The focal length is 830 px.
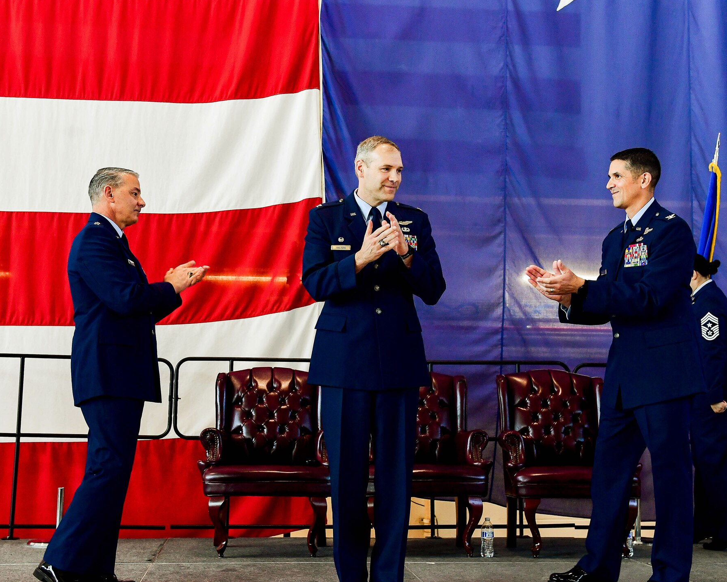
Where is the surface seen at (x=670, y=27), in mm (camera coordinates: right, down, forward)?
(2058, -1759, 5640)

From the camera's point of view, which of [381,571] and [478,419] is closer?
[381,571]

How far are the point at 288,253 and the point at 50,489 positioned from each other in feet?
6.68

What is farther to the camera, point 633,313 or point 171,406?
point 171,406

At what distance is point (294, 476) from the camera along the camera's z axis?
4338 mm

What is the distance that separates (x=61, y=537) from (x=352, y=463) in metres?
1.07

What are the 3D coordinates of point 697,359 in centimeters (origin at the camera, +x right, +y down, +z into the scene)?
(123, 25, 308)

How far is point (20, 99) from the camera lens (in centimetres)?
528

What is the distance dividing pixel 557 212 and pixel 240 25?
94.3 inches

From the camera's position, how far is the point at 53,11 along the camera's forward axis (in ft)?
17.6

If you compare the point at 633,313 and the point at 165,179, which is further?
the point at 165,179

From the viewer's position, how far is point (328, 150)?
5.34 meters

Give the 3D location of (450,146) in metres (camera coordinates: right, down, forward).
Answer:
(0.57, -0.94, 5.45)

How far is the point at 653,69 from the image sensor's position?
558 cm

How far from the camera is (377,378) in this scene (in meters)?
2.87

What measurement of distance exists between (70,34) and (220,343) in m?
2.22

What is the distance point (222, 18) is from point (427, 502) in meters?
3.51

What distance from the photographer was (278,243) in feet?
17.4

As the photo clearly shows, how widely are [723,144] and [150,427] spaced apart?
13.5ft

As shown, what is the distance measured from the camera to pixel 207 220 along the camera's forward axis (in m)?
5.28

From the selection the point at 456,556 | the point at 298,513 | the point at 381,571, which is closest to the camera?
the point at 381,571

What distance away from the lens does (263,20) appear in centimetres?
543

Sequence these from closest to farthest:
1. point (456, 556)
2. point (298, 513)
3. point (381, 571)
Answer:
1. point (381, 571)
2. point (456, 556)
3. point (298, 513)
